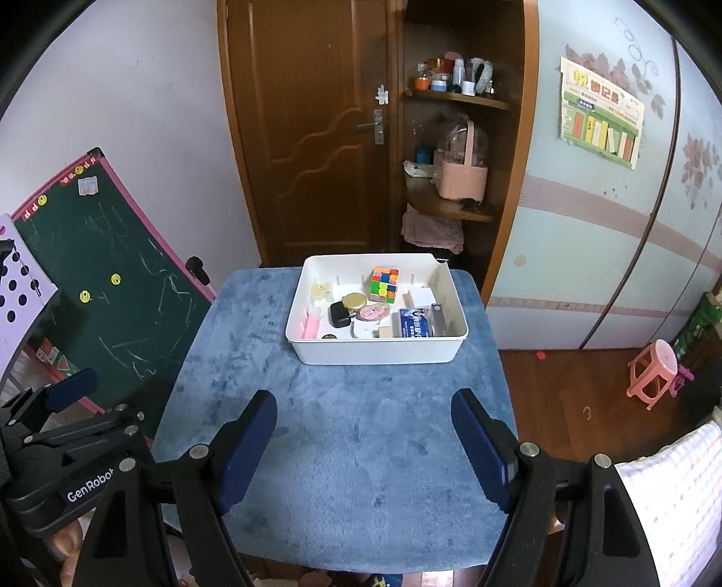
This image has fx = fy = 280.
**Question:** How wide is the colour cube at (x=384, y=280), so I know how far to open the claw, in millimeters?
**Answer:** 57

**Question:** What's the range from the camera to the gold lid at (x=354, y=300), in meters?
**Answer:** 0.603

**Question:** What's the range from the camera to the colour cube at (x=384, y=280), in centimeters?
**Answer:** 58.4

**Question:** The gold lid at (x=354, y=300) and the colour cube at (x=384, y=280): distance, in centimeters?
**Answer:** 7.8

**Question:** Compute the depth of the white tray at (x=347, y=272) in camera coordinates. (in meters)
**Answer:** 0.631

